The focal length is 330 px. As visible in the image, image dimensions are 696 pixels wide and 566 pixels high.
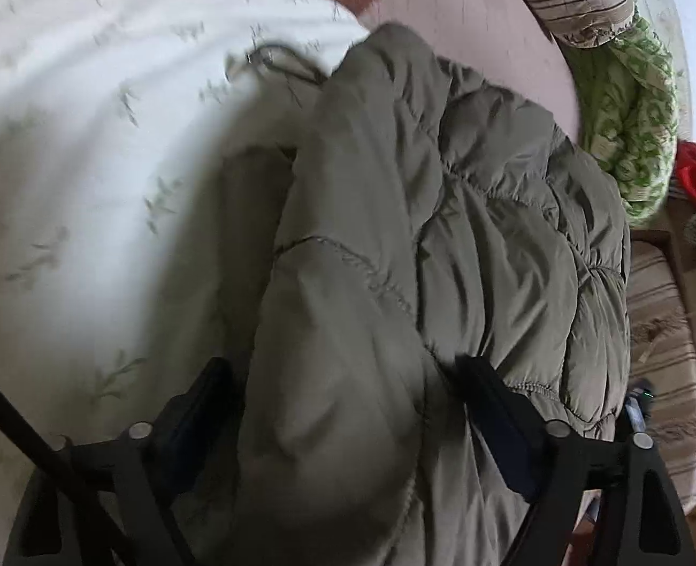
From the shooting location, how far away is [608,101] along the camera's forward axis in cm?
37.3

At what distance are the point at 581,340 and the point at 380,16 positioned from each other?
36.4 centimetres

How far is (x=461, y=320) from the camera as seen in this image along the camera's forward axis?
0.355ft

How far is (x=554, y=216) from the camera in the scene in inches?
5.85

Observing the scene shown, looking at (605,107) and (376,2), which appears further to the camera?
(605,107)

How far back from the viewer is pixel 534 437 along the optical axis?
0.068 metres

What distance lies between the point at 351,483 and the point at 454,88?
0.589ft

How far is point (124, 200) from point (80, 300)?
0.041 metres

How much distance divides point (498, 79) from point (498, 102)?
0.284 meters

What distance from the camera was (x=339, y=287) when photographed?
81 mm

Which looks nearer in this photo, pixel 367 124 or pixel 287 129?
pixel 367 124

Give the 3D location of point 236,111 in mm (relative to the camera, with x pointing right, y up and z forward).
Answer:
(-58, 88, 147)

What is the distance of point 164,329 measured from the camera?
0.344 feet

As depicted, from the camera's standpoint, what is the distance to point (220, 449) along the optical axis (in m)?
0.097

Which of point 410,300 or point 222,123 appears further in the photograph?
point 222,123

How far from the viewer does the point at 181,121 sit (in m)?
0.123

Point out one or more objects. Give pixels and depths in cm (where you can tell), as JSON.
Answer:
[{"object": "white leaf-print quilt", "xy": [83, 127], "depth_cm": 8.7}, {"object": "pink sheet", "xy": [468, 21], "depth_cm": 27.8}, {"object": "puffy olive-grey quilted jacket", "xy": [458, 212], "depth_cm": 12.4}, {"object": "green-patterned blanket", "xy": [635, 117]}]

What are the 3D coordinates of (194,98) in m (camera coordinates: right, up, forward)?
(-0.075, 0.088, 0.129)
